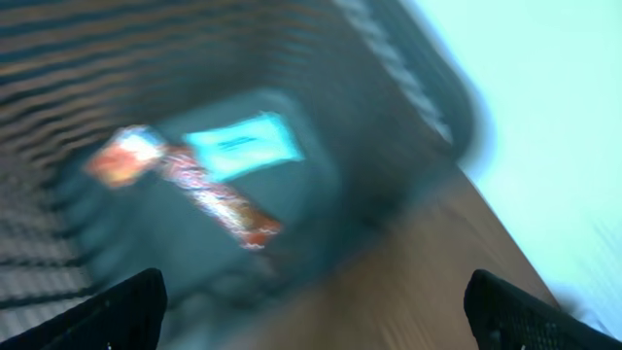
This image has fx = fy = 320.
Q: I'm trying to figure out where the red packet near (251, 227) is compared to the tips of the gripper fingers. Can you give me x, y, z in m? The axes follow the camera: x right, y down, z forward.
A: (-0.085, 0.037, 0.340)
